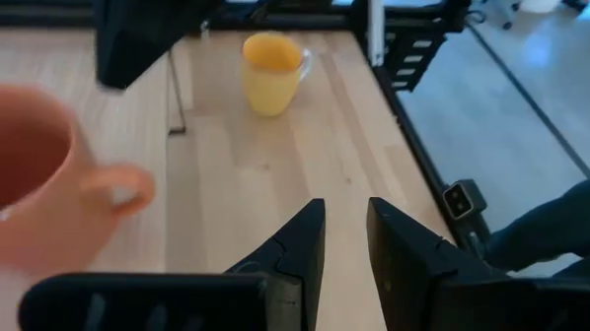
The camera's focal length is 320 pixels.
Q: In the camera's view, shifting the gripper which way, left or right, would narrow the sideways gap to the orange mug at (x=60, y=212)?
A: left
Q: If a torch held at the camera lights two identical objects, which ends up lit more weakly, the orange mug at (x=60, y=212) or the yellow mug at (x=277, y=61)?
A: the yellow mug
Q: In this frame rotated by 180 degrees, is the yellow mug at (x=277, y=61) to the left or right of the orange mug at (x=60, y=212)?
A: left
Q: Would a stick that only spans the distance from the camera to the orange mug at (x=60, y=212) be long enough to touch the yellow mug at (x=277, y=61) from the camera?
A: no
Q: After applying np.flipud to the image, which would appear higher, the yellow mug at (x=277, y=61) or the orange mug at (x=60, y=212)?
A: the orange mug
